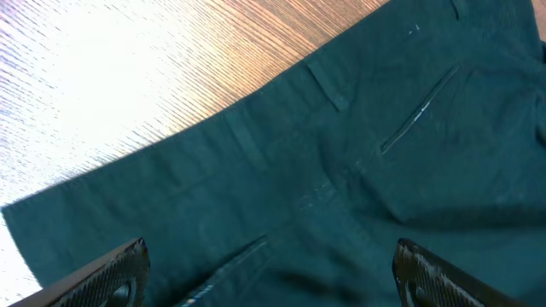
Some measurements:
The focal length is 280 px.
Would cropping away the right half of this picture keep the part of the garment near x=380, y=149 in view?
No.
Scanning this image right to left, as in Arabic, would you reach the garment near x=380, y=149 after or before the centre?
Before.
